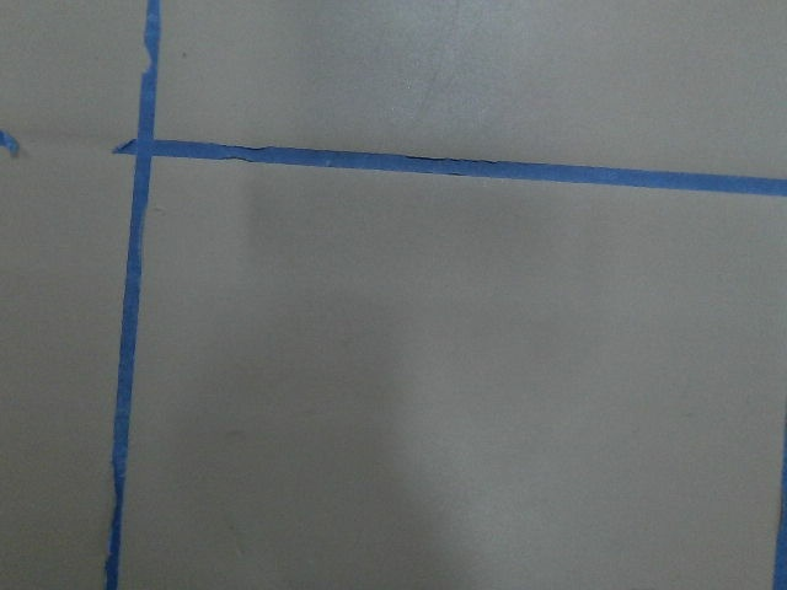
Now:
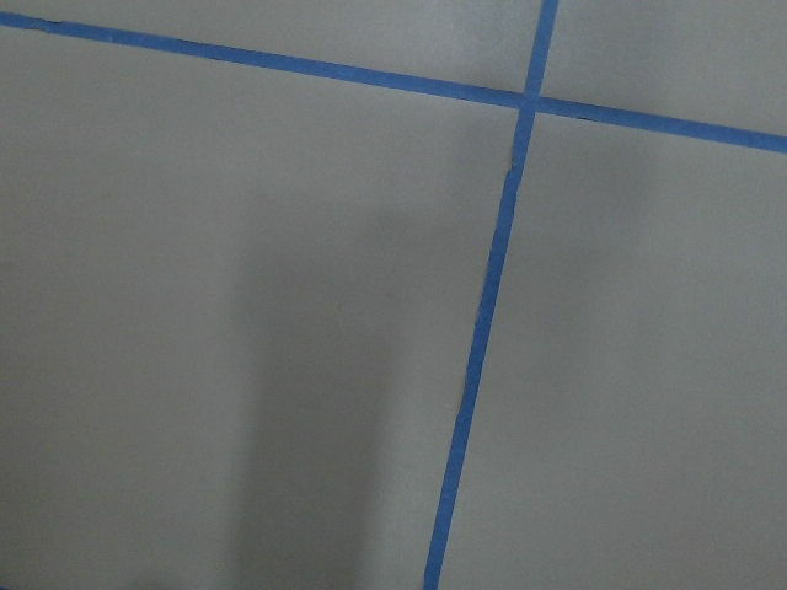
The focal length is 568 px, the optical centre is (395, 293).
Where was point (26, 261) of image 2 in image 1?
[259, 425]
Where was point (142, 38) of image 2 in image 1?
[364, 158]
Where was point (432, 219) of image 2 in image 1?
[720, 324]
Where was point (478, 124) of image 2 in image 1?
[757, 217]
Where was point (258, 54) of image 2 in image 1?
[504, 164]
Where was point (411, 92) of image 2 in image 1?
[680, 190]
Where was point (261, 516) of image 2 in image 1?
out of view
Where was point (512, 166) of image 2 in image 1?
out of view
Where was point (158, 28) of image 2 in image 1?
[381, 146]
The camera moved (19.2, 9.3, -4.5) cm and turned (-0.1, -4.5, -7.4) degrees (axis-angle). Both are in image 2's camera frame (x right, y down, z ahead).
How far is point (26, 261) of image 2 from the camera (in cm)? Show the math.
In image 1: (259, 425)
Lens distortion: small
Without the rotation = (259, 425) rotated by (0.1, 4.5, 7.4) degrees = (290, 406)
Disparity in x = 290 − 26 = 264 px
Pixels from centre = 290 − 395 = -105 px
Depth = (focal length × move right − pixels from centre × move ahead) ÷ disparity = (568 × 19.2 − (-105) × (-4.5)) ÷ 264 = (10905.6 − 472.5) ÷ 264 = 10433.1 ÷ 264 = 39.5 cm
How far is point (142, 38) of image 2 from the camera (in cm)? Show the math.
In image 1: (364, 158)
Lens distortion: small
Without the rotation = (364, 158) rotated by (0.1, 4.5, 7.4) degrees = (426, 157)
Disparity in x = 426 − 142 = 284 px
Pixels from centre = 426 − 395 = 31 px
Depth = (focal length × move right − pixels from centre × move ahead) ÷ disparity = (568 × 19.2 − 31 × (-4.5)) ÷ 284 = (10905.6 − (-139.5)) ÷ 284 = 11045.1 ÷ 284 = 38.9 cm
